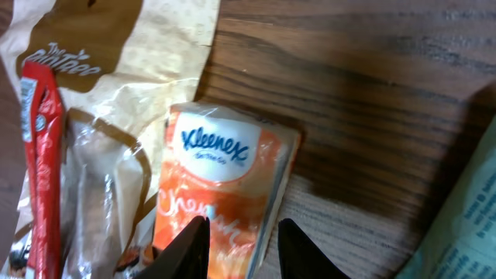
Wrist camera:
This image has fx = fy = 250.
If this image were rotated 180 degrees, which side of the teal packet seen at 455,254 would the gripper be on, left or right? Right
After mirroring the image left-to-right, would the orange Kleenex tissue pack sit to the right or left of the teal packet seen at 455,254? Right
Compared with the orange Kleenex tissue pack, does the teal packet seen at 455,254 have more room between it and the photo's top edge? Yes
